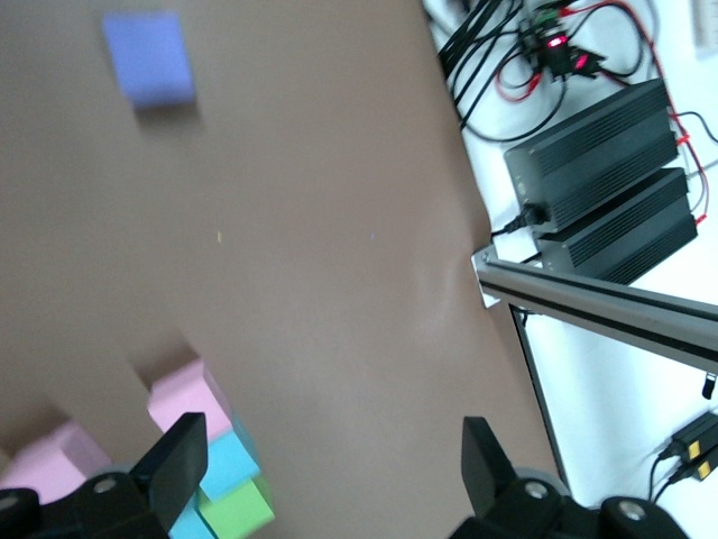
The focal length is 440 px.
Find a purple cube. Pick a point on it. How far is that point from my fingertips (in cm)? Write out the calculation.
Where the fingertips would meet: at (335, 439), depth ~ 16.4 cm
Purple cube: at (148, 55), depth ~ 37.0 cm
Forward = object depth - fingertip depth = 37.0 - 16.4 = 20.6 cm
Right of the fingertips ~ -17.3 cm
Down from the fingertips ~ -25.0 cm
Distance = sqrt(forward**2 + right**2 + down**2) = sqrt(20.6**2 + (-17.3)**2 + (-25.0)**2) = 36.7 cm
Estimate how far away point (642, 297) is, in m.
0.363
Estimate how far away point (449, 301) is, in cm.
58.4
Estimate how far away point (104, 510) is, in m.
0.095
